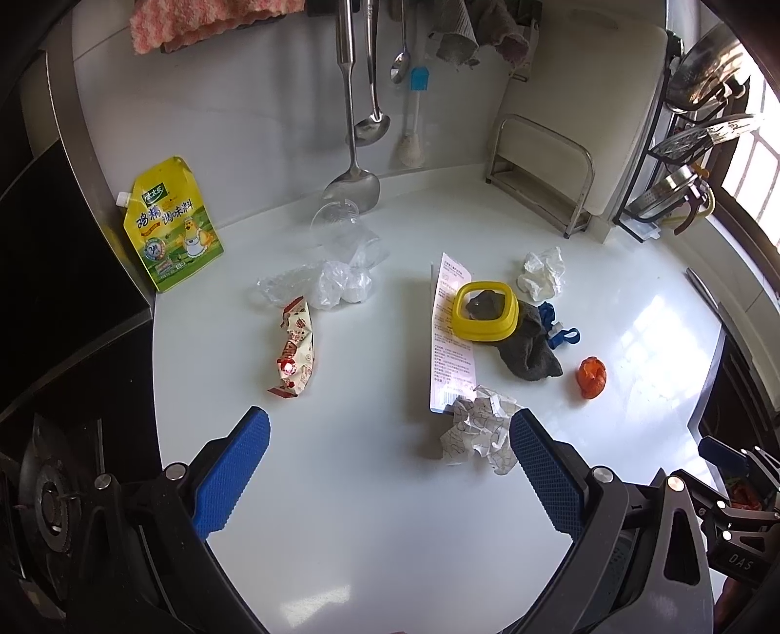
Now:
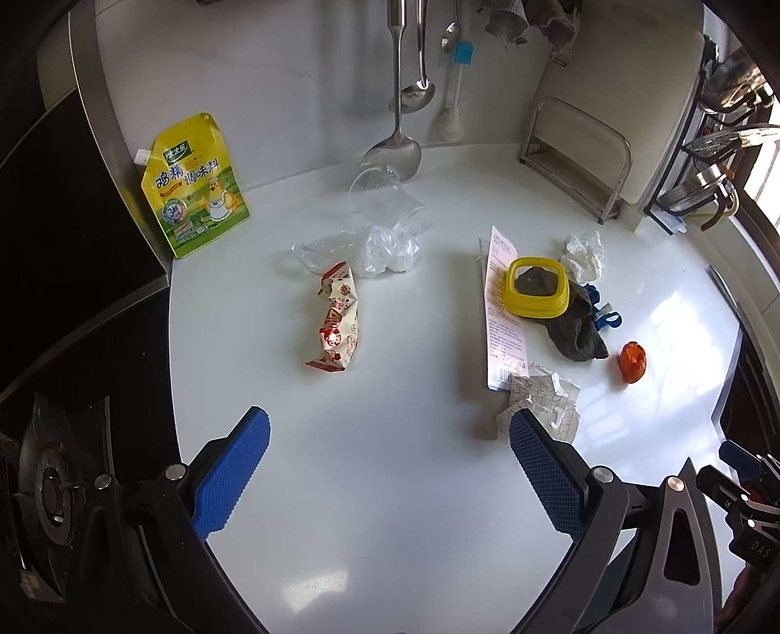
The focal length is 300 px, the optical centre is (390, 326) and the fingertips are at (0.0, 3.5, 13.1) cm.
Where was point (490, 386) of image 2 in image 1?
[433, 409]
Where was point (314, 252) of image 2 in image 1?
[278, 287]
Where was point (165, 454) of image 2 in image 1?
[151, 469]
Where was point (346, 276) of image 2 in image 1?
[302, 310]
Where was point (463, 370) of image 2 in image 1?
[412, 394]
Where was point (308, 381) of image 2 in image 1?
[269, 406]
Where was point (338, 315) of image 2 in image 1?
[294, 346]
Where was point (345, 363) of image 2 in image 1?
[298, 390]
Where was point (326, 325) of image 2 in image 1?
[283, 356]
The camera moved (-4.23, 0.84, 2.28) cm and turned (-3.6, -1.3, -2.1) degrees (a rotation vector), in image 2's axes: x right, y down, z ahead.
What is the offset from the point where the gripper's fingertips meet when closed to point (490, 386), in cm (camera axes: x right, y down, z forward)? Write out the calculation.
In image 1: (433, 409)
Lens distortion: too large to triangulate
Depth by eye ~ 23.5 cm
Right of the camera ~ 8.3 cm
Down from the camera ~ 4.9 cm
From the fingertips = (right, down, depth) - fingertips = (8.3, 4.9, 23.5) - (0.0, 3.5, 13.1) = (8.3, 1.4, 10.4) cm
Between the fingers? no
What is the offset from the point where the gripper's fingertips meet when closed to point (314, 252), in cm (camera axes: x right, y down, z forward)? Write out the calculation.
In image 1: (278, 287)
Lens distortion: too large to triangulate
Depth by eye ~ 32.6 cm
Right of the camera ~ -8.6 cm
Down from the camera ~ -8.3 cm
From the fingertips = (right, down, depth) - fingertips = (-8.6, -8.3, 32.6) - (0.0, 3.5, 13.1) = (-8.6, -11.8, 19.5) cm
Between the fingers? no
